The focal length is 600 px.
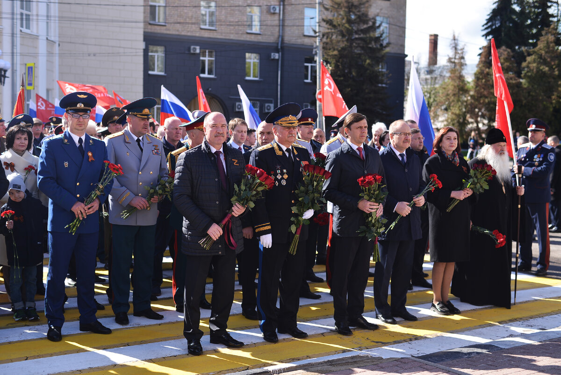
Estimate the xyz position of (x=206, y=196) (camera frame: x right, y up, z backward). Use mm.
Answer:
(-705, -89, -5750)

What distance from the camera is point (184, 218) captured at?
600 centimetres

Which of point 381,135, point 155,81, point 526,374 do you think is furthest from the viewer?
point 155,81

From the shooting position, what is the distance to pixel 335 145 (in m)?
9.45

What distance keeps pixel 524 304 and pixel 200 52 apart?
1236 inches

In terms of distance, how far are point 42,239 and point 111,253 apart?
850 millimetres

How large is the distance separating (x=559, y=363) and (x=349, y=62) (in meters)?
33.7

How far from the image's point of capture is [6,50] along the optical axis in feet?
74.7

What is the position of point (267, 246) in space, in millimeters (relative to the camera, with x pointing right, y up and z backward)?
(-127, -575, -5949)

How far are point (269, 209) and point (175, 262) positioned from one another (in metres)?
1.61

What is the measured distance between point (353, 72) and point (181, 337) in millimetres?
33095

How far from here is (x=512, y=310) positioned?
779 centimetres

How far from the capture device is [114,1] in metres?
32.8

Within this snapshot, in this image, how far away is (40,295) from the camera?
782 centimetres

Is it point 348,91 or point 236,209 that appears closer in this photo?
point 236,209

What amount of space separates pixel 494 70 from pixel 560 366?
16.1 ft

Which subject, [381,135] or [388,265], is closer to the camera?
[388,265]

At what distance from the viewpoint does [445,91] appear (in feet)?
141

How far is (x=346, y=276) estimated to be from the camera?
654 centimetres

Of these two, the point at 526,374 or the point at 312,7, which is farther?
the point at 312,7

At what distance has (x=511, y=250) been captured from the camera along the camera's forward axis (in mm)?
7816

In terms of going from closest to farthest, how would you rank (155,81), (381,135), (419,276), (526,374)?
1. (526,374)
2. (419,276)
3. (381,135)
4. (155,81)

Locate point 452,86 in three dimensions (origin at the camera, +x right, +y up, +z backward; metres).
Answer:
(11.96, 6.98, -41.97)
